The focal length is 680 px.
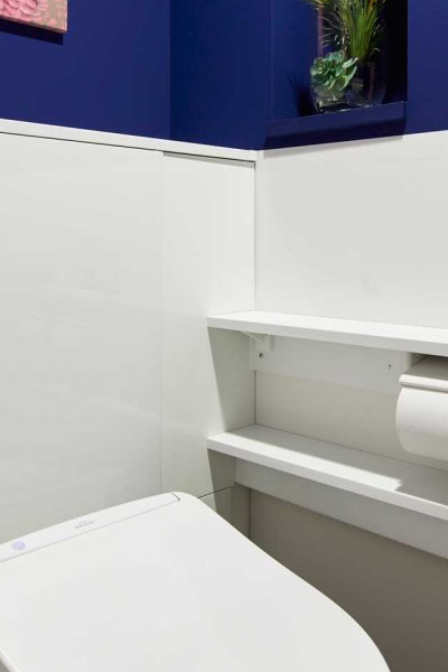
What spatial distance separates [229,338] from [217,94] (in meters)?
0.59

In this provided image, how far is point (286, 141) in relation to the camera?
4.68ft

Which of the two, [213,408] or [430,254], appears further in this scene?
[213,408]

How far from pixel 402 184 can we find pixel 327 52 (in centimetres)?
38

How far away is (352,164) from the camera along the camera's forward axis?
1.29 metres

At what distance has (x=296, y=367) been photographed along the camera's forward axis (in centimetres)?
141

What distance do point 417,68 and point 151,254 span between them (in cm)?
60

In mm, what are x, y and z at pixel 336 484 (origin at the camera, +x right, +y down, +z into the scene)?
(201, 254, 1234)

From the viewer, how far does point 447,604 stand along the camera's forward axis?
122 centimetres

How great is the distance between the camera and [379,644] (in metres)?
1.35

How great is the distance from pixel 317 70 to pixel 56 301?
2.30ft

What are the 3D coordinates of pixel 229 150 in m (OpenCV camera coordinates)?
(0.01, -0.39, 1.42)

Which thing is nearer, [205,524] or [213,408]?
[205,524]

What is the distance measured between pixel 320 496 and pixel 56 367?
1.79 ft

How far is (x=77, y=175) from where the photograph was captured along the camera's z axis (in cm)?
118

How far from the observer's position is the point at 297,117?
1461mm

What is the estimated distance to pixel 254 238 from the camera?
59.3 inches

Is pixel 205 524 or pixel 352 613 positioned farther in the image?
pixel 352 613

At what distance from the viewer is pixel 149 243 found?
1304 millimetres

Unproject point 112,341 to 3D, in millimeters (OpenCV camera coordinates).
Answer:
(-196, 2, 1276)

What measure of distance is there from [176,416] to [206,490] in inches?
7.3
